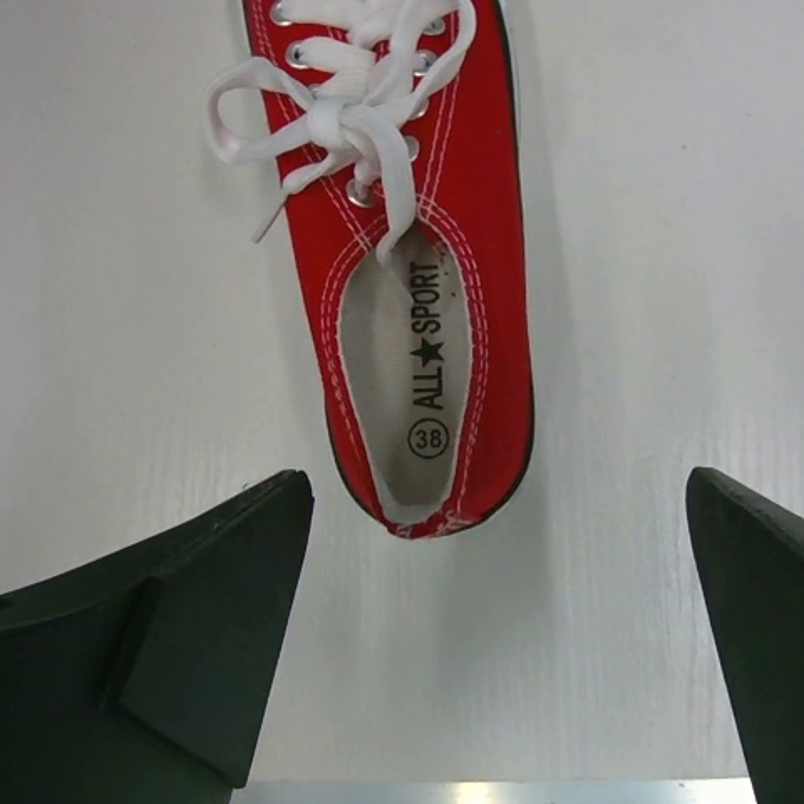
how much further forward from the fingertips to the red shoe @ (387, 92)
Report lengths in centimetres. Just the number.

9.3

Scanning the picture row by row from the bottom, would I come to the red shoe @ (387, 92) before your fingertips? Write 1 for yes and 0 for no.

0

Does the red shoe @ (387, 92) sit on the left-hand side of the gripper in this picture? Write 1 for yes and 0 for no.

1

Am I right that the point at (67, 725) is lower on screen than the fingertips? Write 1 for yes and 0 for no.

1

